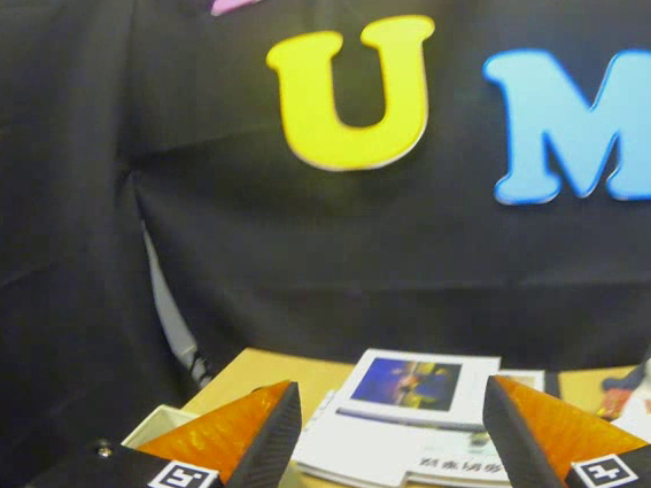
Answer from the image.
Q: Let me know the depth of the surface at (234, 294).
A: Around 91.1cm.
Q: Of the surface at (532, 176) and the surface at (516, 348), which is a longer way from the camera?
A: The surface at (516, 348).
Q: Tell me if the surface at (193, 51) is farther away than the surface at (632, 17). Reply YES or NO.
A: YES.
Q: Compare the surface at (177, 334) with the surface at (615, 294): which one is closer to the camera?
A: The surface at (615, 294).
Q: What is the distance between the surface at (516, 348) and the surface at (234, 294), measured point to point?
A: Around 65.7cm.
